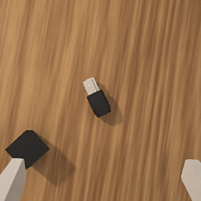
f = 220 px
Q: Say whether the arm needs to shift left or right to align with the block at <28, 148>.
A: left
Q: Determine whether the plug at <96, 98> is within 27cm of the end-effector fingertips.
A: Yes.
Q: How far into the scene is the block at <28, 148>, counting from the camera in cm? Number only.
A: 20.5
